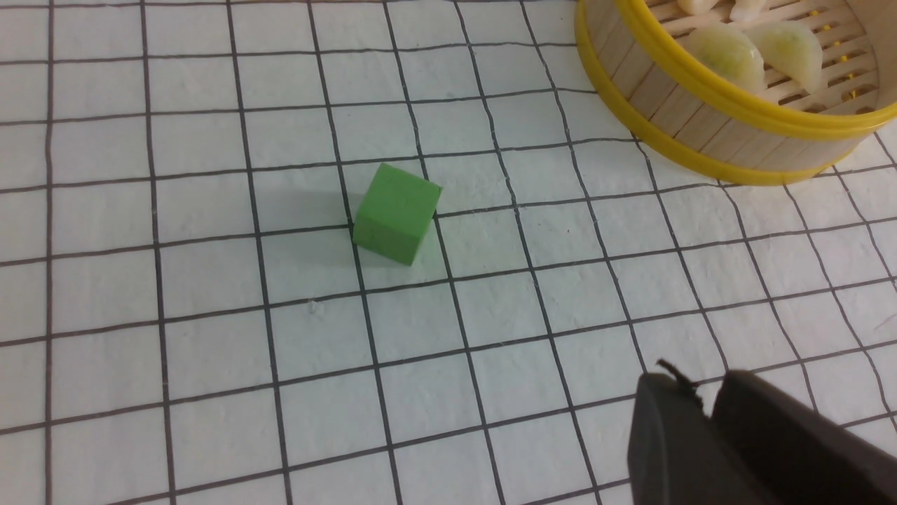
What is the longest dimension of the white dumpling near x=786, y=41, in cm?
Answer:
approx. 5.1 centimeters
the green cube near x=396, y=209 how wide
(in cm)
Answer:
approx. 3.5 centimeters
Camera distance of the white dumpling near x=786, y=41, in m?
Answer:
approx. 0.417 meters
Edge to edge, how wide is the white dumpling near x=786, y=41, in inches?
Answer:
approx. 1.3 inches
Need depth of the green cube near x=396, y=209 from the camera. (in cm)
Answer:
approx. 31.4 centimeters
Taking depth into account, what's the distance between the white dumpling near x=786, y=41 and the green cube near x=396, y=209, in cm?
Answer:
approx. 29.2 centimeters
